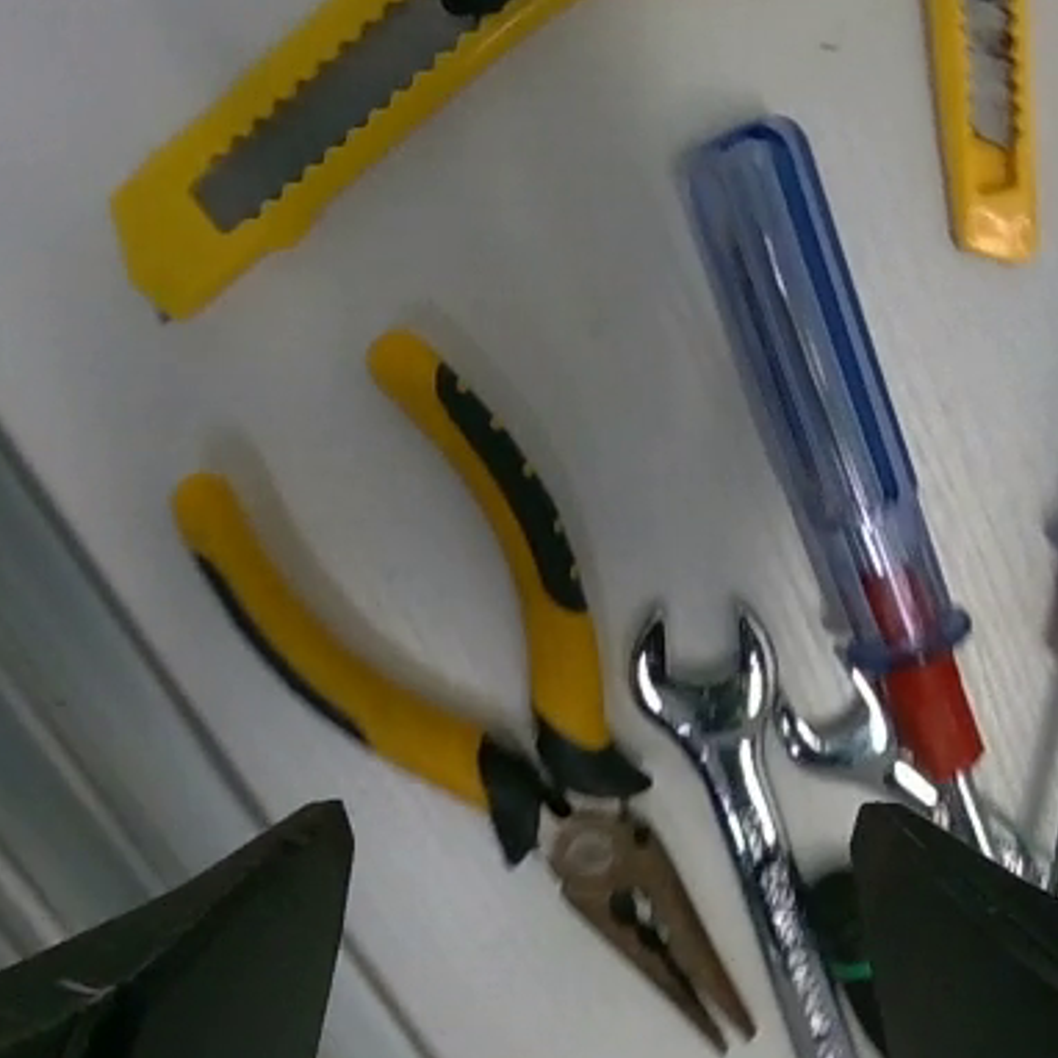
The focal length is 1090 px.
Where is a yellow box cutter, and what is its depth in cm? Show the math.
Location: (380, 56)
Edge pixels: (282, 42), (381, 157)
Size in the image = √((381 − 282)² + (157 − 42)²) = 152 px
Physical size ≈ 2.3 cm
Depth = focal length × physical size / size in the image = 1090 × 2.3 / 152 = 16.5 cm
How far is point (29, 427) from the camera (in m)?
0.199
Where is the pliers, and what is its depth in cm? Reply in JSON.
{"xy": [613, 871], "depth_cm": 22.0}
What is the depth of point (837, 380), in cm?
18.0
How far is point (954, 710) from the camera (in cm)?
19.8
